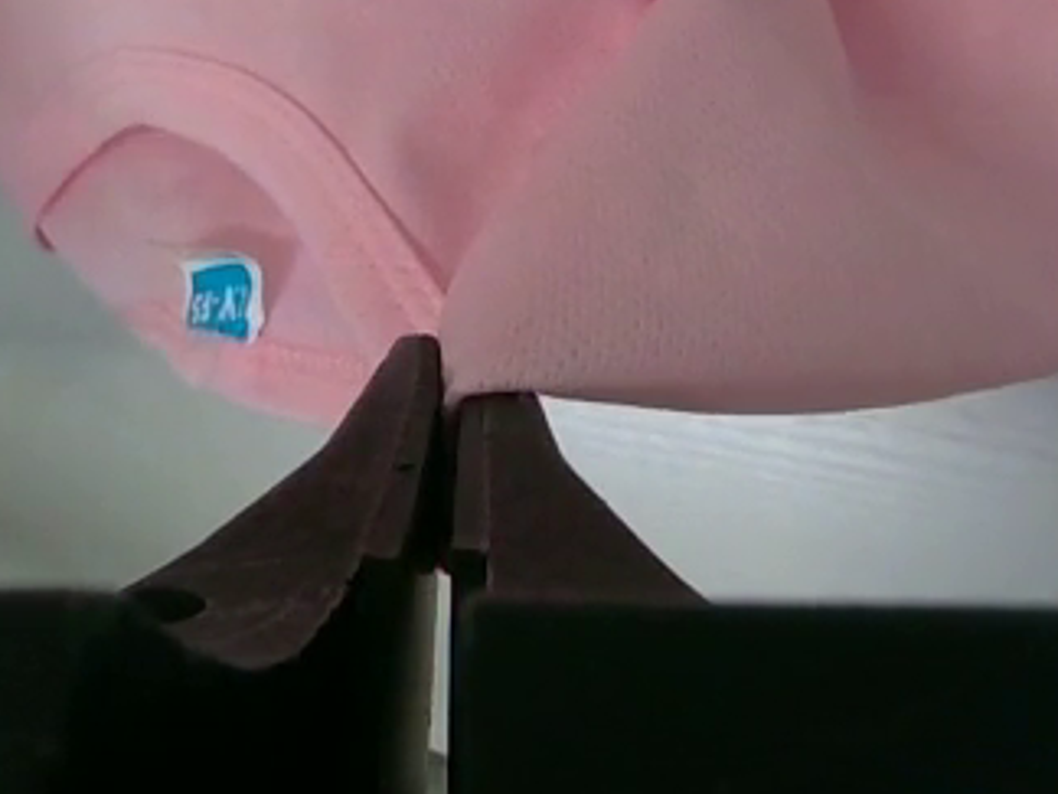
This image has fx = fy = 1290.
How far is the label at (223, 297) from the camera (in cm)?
25.2
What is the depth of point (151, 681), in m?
0.038
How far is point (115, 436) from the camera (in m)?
0.330
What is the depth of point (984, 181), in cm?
19.9
